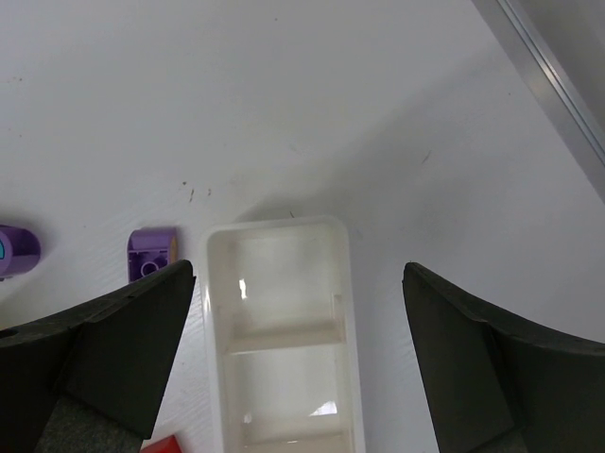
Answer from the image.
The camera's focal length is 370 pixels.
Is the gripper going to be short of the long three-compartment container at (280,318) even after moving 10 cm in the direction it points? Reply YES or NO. NO
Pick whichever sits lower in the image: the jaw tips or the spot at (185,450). the spot at (185,450)
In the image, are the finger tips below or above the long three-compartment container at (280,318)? above
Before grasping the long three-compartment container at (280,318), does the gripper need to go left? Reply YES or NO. YES
